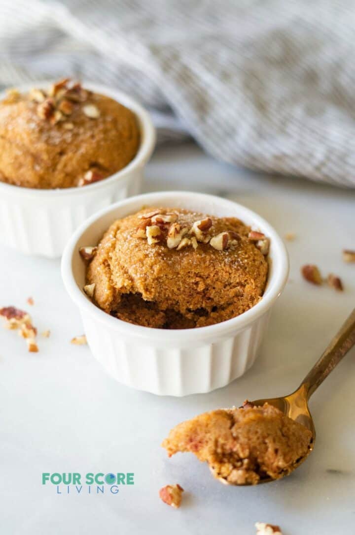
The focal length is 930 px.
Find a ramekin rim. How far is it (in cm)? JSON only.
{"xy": [190, 332], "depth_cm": 35.2}
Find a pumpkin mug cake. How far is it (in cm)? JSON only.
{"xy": [176, 289], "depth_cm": 37.3}
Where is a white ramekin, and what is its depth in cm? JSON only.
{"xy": [179, 345], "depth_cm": 35.5}
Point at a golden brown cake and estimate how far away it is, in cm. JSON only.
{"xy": [177, 269], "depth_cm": 37.2}
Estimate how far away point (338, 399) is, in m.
0.39
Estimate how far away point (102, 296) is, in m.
0.37
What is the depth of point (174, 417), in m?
0.38
